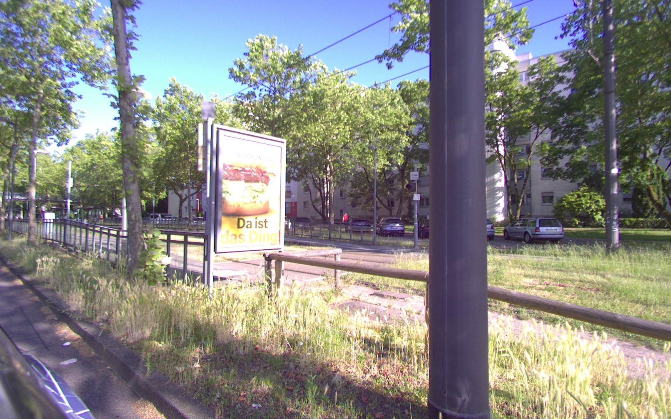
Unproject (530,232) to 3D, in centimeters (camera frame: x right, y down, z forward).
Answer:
(1116, 130, 1945)

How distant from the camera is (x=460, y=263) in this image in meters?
10.1

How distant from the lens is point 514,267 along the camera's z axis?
355 inches

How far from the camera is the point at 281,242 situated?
20.2ft

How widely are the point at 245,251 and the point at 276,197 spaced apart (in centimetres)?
111

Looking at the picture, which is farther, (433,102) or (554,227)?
(554,227)

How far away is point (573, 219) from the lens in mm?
32317

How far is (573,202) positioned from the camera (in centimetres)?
3242

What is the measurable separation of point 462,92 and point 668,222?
124ft

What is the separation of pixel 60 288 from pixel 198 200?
7485 cm

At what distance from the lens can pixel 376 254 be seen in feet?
43.3

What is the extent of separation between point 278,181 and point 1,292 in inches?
235

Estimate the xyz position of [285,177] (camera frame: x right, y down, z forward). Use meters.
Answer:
(-0.81, -0.54, 6.31)

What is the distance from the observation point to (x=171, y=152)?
124ft

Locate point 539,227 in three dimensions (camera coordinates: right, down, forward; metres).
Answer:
(11.41, 1.02, 19.07)

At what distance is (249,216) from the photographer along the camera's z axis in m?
5.70

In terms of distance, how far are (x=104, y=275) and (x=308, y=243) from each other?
9.78m

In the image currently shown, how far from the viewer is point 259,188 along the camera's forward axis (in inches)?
234

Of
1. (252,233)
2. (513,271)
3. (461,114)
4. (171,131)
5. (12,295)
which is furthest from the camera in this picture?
(171,131)

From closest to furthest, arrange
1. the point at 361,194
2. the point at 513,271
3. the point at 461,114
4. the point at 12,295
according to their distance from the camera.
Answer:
1. the point at 461,114
2. the point at 12,295
3. the point at 513,271
4. the point at 361,194

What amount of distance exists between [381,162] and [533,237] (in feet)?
51.9

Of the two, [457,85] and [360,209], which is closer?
[457,85]

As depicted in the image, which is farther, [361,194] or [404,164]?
[361,194]
